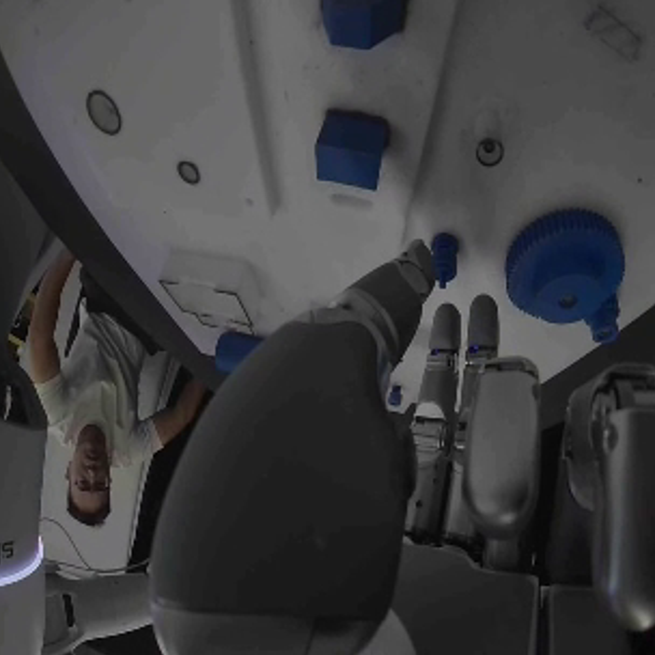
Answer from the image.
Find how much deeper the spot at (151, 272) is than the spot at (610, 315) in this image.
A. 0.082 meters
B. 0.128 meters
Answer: B.
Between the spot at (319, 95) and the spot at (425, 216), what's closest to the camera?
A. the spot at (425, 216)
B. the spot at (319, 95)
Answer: B.
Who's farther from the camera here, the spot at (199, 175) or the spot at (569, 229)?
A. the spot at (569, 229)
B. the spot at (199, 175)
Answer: B.
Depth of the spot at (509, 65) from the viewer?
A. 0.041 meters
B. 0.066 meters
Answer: B.
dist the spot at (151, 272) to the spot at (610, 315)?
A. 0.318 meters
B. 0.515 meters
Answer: A.
